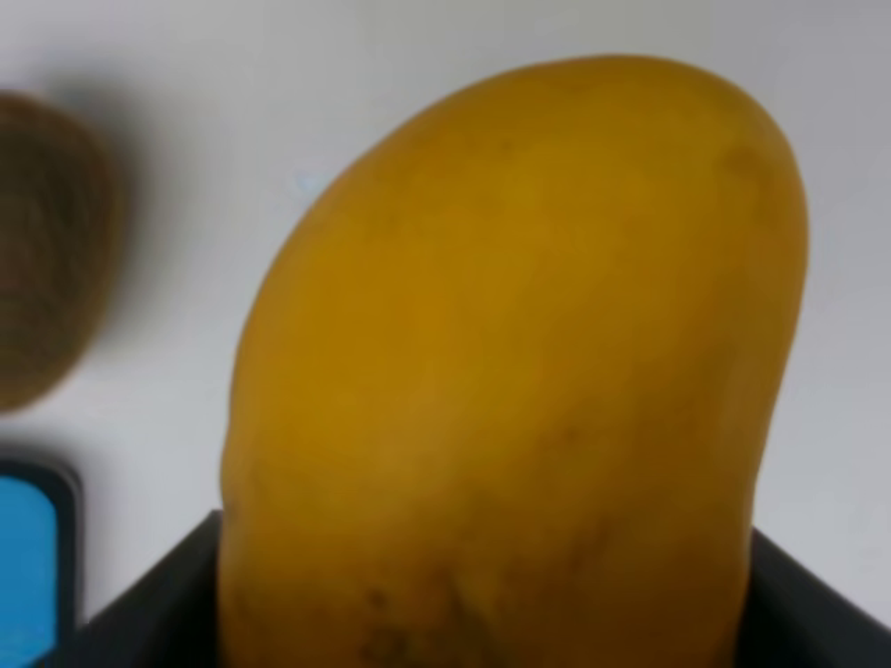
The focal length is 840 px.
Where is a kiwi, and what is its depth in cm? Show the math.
Pixel: (60, 191)
Opposite edges: (61, 112), (61, 379)
Apparent size = 379 − 112 = 267 px
Physical size ≈ 6.6 cm
Depth = focal length × physical size ÷ apparent size = 840 × 6.6 ÷ 267 = 20.8 cm
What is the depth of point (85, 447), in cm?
25.0
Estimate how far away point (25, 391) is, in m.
0.213
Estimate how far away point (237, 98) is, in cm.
21.9
